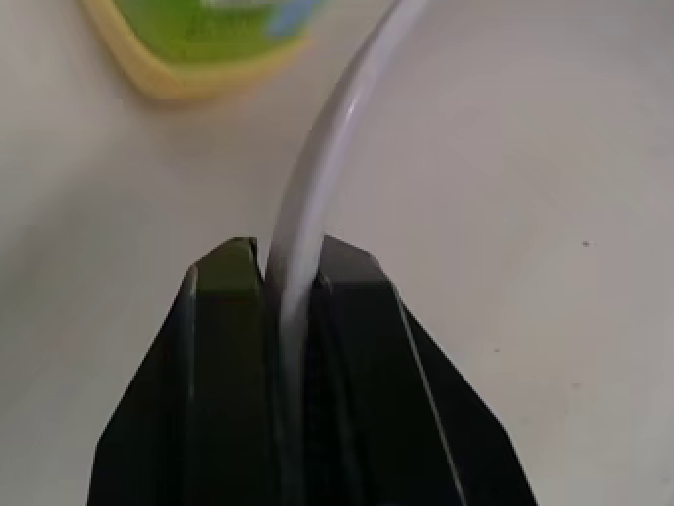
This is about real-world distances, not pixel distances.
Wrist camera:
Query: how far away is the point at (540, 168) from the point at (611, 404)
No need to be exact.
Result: About 45 mm.
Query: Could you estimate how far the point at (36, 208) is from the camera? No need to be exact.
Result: About 197 mm.
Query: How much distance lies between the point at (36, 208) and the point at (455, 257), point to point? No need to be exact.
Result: About 121 mm.
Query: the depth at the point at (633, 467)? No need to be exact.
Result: About 147 mm.
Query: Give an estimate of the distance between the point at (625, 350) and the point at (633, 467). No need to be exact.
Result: About 21 mm.
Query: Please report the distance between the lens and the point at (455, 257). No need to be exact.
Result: About 126 mm.
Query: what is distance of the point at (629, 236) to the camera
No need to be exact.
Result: About 142 mm.
